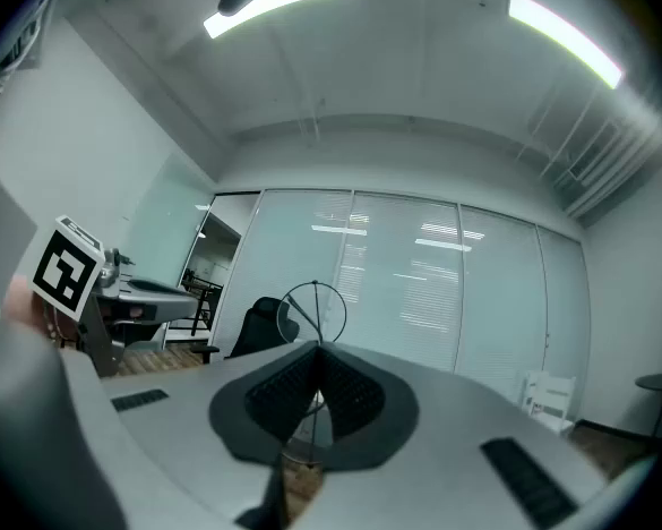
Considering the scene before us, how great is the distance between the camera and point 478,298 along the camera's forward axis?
4.025ft

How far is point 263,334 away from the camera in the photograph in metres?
1.285

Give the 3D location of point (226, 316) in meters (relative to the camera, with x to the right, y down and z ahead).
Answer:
(-1.047, 0.524, 1.537)

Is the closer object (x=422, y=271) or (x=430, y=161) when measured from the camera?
(x=422, y=271)

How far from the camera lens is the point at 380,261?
4.875 ft

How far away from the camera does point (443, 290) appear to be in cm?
131.5

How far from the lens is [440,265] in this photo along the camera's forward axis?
1379mm

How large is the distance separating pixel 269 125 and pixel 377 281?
2.774 metres

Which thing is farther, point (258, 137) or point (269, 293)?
point (258, 137)

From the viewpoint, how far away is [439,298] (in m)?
1.302

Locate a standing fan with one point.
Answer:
(312,310)

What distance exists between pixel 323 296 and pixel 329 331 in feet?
0.992

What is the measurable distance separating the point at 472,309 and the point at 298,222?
1.848 m

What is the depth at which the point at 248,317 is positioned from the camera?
134.9 centimetres

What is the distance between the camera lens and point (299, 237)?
1.674 meters

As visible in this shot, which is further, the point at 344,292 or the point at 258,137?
the point at 258,137

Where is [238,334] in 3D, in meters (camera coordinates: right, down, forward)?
(-0.888, 0.673, 1.466)

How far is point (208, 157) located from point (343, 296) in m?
2.856
